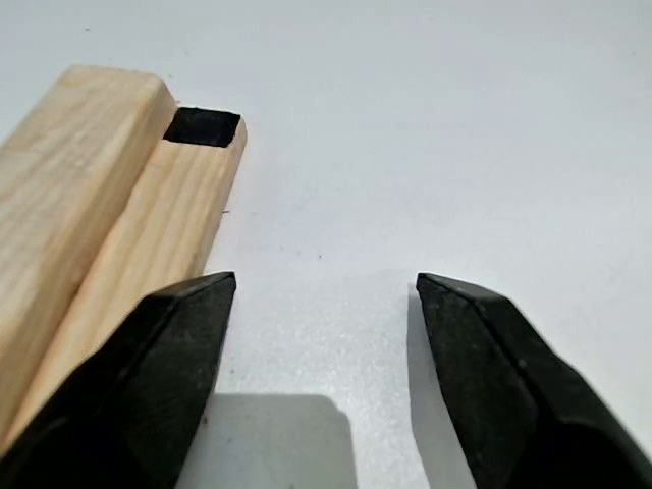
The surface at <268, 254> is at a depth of 10.2 cm.
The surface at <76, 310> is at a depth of 8.1 cm.
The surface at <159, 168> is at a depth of 10.4 cm.
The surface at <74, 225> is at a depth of 8.2 cm.
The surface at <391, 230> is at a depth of 10.9 cm.
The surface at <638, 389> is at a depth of 8.6 cm.
